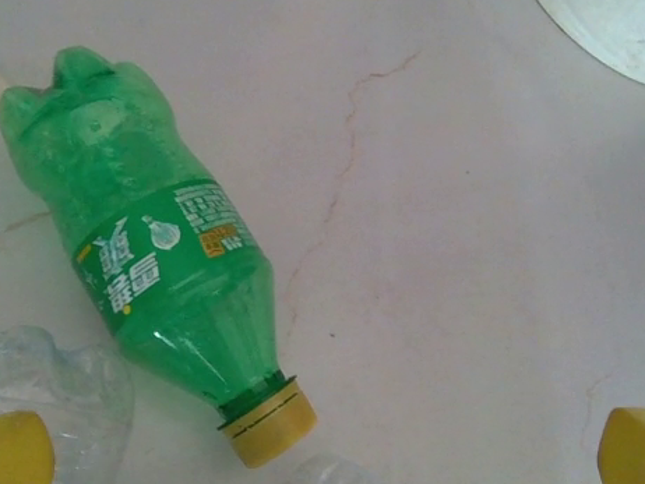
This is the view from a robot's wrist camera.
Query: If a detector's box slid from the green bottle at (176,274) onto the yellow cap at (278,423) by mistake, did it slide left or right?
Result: right
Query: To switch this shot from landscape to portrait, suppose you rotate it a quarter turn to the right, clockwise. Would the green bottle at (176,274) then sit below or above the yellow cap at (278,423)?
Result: above
